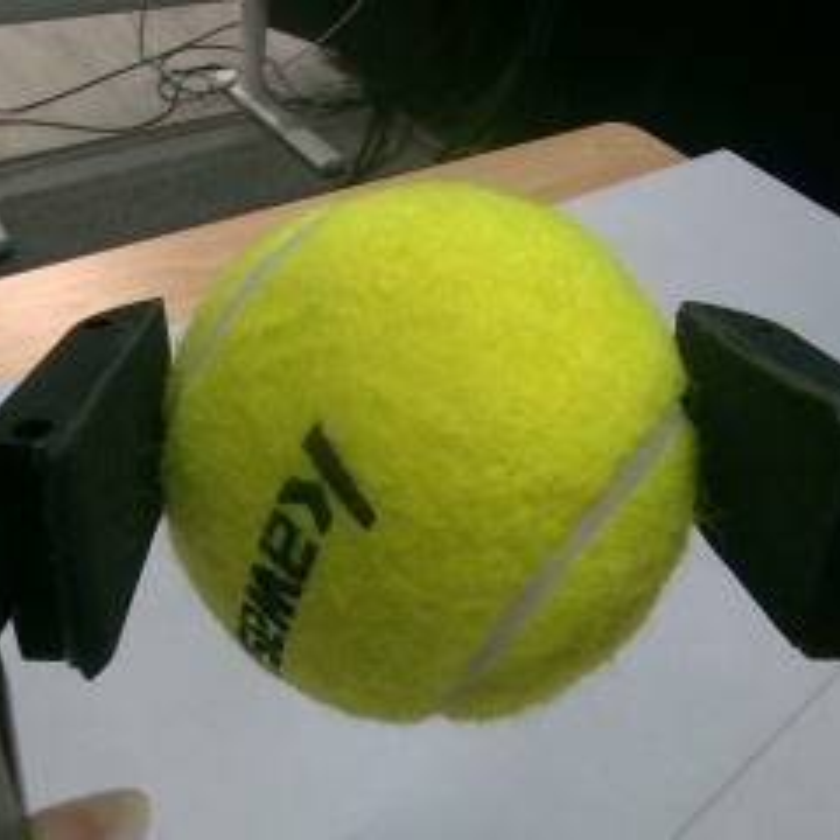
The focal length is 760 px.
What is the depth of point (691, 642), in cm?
29.7
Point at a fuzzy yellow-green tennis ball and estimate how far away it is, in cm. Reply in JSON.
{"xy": [428, 442], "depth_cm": 6.1}
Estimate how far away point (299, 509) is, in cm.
6.5
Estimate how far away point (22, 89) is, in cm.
199.6
